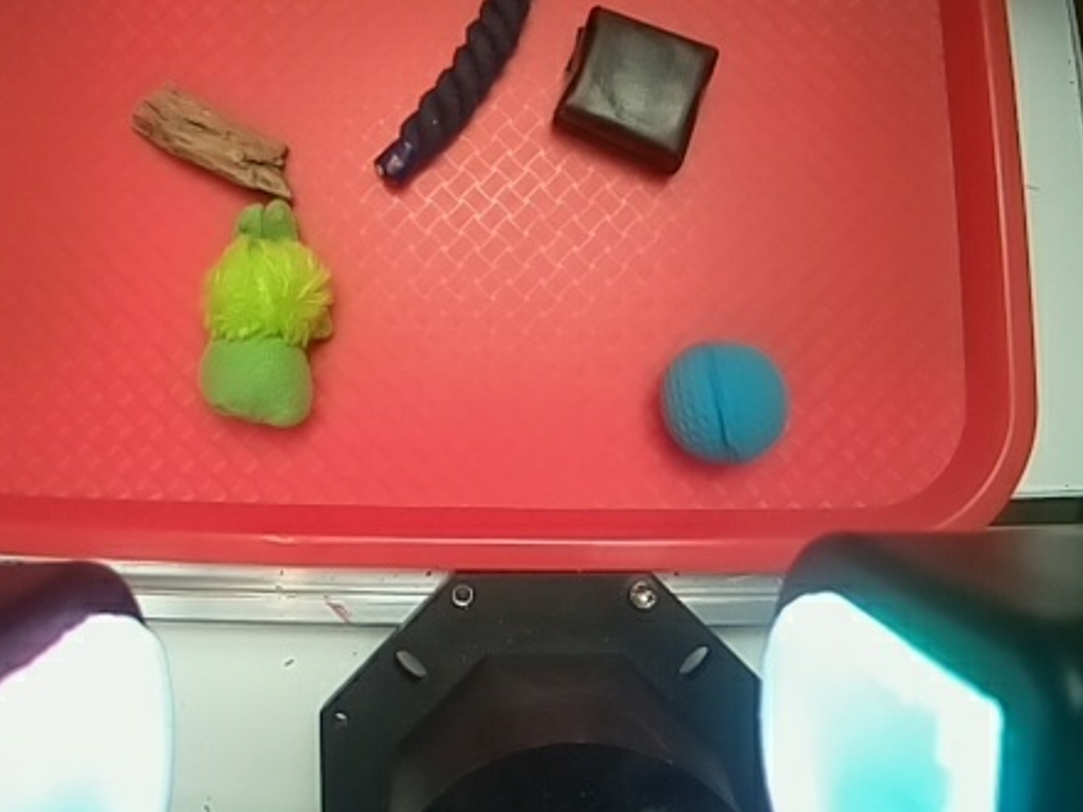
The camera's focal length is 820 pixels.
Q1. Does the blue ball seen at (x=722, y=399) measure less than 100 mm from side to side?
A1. Yes.

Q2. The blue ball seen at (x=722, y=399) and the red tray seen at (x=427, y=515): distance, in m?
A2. 0.103 m.

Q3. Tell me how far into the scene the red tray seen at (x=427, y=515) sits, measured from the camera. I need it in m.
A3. 0.272 m.

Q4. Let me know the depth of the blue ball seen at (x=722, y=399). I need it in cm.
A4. 25.5 cm.

